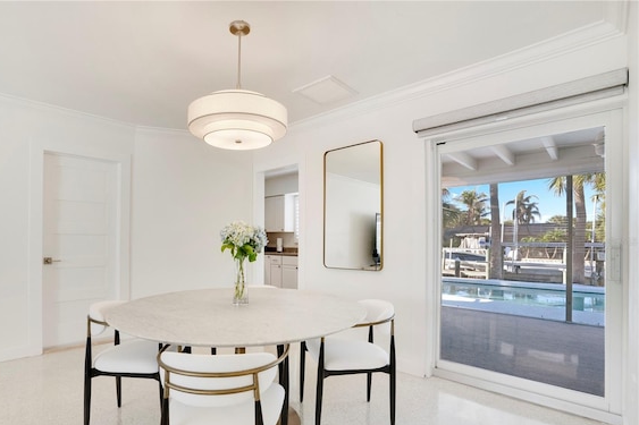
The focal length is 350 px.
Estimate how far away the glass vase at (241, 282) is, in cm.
213.7
